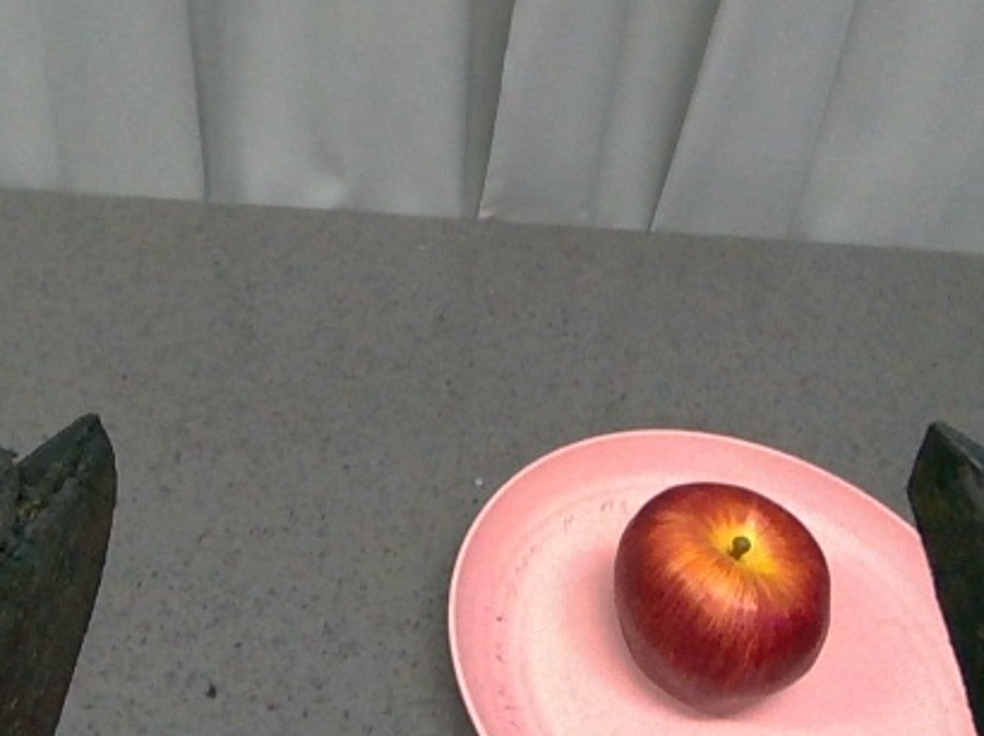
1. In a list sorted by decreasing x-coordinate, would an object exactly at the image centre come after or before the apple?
after
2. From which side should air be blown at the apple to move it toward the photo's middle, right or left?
right
